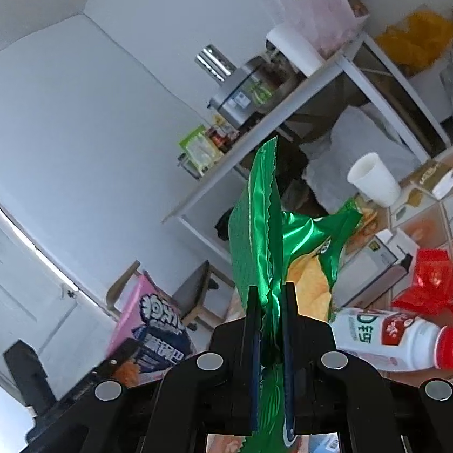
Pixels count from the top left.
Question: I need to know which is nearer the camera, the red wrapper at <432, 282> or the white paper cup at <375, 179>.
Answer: red wrapper

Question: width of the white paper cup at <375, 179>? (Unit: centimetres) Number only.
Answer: 6.8

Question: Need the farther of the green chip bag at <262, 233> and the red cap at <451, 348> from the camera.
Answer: red cap

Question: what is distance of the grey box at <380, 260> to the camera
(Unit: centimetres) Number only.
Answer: 47.0

